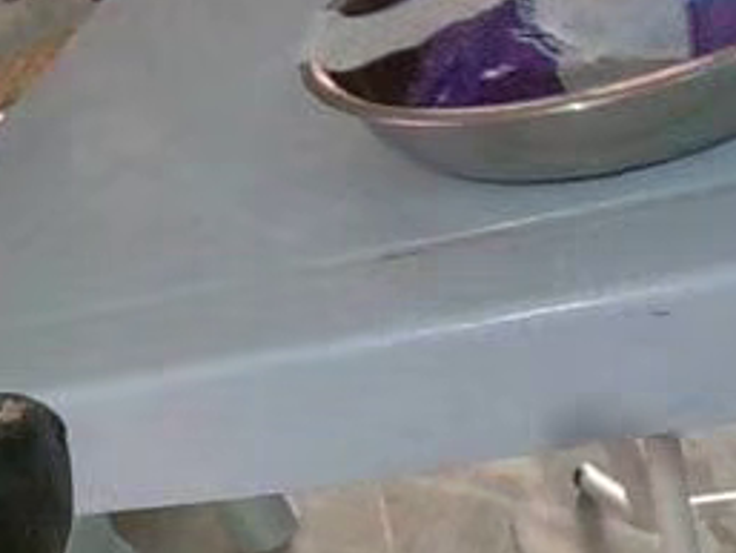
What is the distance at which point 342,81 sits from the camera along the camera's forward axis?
1.067 ft

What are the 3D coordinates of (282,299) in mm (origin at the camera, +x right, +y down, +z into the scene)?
(-22, 6, 303)

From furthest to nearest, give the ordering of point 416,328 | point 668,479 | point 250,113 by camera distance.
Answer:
point 668,479 → point 250,113 → point 416,328

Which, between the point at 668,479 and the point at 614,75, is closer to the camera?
the point at 614,75

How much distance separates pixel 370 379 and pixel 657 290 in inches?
2.75

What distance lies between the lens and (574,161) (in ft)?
0.954

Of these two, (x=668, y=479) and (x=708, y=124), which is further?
(x=668, y=479)

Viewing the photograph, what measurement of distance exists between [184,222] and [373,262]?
3.64 inches

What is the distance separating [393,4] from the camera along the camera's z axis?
0.360m

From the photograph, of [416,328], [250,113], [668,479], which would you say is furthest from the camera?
[668,479]

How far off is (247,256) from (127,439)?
0.208 ft

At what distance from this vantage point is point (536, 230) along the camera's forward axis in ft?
0.941

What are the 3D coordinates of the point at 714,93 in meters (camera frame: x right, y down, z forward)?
(0.079, -0.042, 0.275)

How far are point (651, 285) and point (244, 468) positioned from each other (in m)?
0.116

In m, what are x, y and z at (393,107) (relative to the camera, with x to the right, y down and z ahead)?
(0.006, -0.044, 0.314)

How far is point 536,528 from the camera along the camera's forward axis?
124.8cm

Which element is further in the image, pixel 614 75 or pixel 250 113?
pixel 250 113

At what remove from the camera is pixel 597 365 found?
26.1cm

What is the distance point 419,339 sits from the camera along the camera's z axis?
0.881ft

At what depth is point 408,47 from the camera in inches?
12.93

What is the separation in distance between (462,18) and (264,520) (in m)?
1.162

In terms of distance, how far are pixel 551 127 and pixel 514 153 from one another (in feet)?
0.050

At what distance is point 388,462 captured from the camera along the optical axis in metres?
0.289
